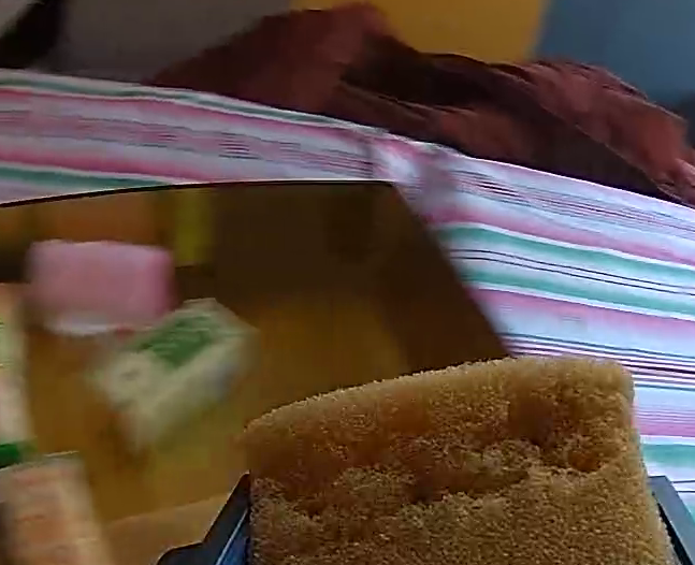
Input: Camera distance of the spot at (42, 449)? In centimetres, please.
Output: 26
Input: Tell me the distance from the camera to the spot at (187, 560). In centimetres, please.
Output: 9
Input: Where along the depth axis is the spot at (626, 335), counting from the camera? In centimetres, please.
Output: 40
